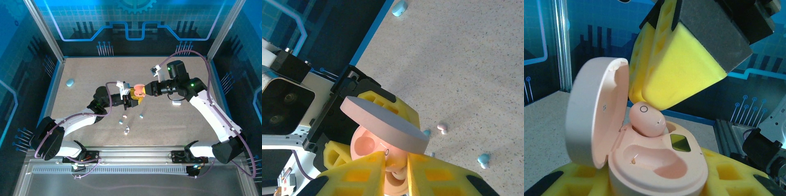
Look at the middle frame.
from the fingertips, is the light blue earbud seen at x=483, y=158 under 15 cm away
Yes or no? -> No
